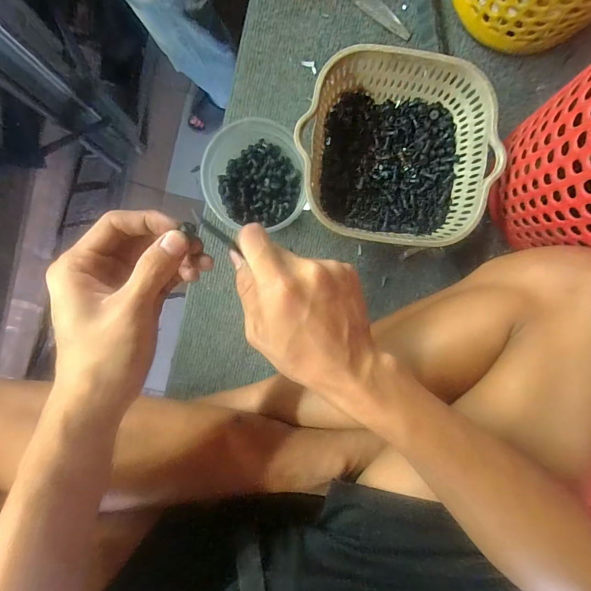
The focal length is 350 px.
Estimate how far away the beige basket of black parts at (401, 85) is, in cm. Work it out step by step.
Edges: (295, 144), (504, 146)
Real span ≈ 23.8 cm
Span in pixels = √((504 - 295)² + (146 - 144)²) = 209 px
Distance from the camera = focal length × real span / span in pixels = 350 × 23.8 / 209 = 39.9 cm
